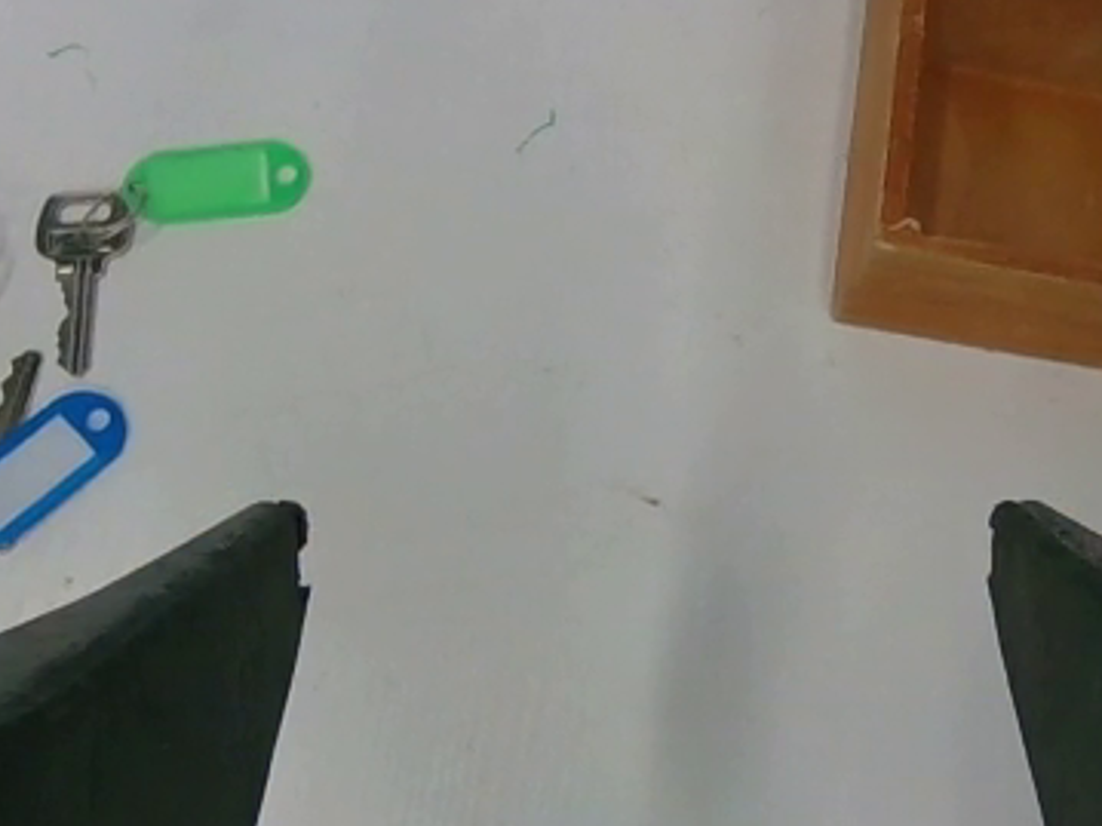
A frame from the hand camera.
Q1. Which direction, left or right, is a sideways-moving arm going if it passes over the blue tag at [4, 492] before the green-tagged key at [222, 182]?
A1. Right.

Q2. Sweeping sideways from the photo's centre, which direction gets you to the edge without ever passing the green-tagged key at [222, 182], right or left?
A2. Right.

Q3. If the robot must leave behind whichever item appears nearer the bottom of the photo, which of the blue tag at [4, 492] or the green-tagged key at [222, 182] does it take?
A3. The green-tagged key.

